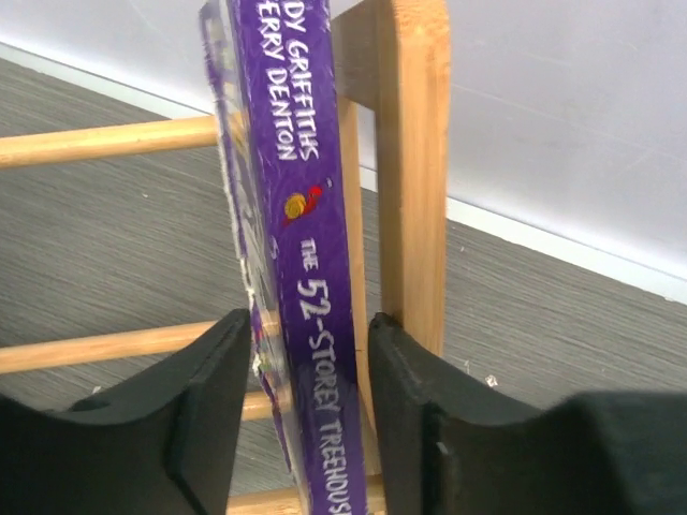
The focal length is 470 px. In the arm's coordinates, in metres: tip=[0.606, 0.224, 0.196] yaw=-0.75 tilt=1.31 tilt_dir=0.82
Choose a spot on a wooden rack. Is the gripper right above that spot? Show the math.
Wooden rack: pixel (410, 161)
Spot straight below the gripper: (306, 319)
Error right in the image ≈ 0.023 m
Error up in the image ≈ 0.020 m
Image right, in the arm's axes = (cos(yaw), sin(yaw)) = (cos(-0.75), sin(-0.75)) = (0.732, -0.682)
Image up, in the arm's axes = (-sin(yaw), cos(yaw)) = (0.682, 0.732)
Move = error right × image right + error up × image up = 0.023 × (0.732, -0.682) + 0.020 × (0.682, 0.732) = (0.030, -0.001) m
Target = tip + move = (0.606, 0.224) + (0.030, -0.001) = (0.636, 0.223) m
Length of the move = √(0.030² + (-0.001)²) = 0.030 m
Lined up (within 0.02 m)? 0.030 ≥ 0.02, so no
